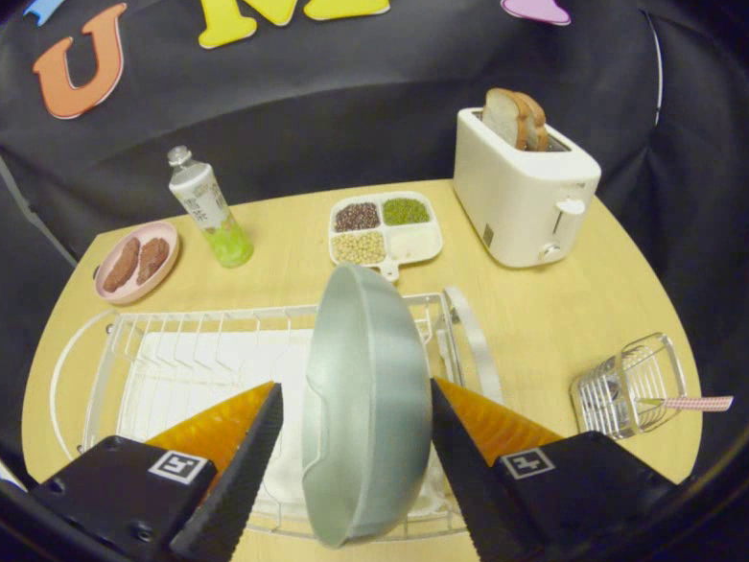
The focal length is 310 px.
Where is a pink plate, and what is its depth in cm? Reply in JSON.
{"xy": [137, 263], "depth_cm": 48.2}
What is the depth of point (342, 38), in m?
0.363
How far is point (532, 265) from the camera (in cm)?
36.9
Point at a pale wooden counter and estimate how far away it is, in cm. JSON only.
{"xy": [548, 318], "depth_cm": 33.3}
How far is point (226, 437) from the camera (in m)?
0.089
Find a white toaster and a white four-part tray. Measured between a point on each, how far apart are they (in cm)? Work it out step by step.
White toaster: pixel (525, 186), depth ≈ 28.6 cm
White four-part tray: pixel (386, 230), depth ≈ 45.8 cm
Gap in the image plane ≈ 14.2 cm
Depth gap = 45.8 - 28.6 = 17.2 cm
Distance = sqrt(gap in the image plane^2 + depth gap^2) = sqrt(14.2^2 + 17.2^2) = 22.3 cm
